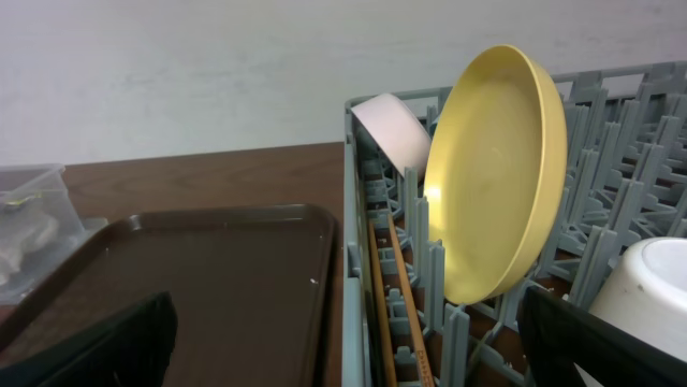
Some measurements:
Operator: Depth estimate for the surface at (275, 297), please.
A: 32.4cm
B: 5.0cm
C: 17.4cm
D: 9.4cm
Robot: A
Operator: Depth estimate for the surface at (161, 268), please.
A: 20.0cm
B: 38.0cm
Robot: B
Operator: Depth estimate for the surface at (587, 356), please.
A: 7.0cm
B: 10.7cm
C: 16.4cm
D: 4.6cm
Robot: A
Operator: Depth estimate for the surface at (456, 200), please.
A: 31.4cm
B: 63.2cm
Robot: A
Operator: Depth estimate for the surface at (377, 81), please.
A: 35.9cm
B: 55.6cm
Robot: B
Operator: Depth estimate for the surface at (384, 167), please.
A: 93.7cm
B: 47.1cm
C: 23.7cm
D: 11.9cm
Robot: B
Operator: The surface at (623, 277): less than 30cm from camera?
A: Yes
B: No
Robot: A
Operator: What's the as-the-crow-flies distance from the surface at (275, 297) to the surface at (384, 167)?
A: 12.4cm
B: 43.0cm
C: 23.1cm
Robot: C
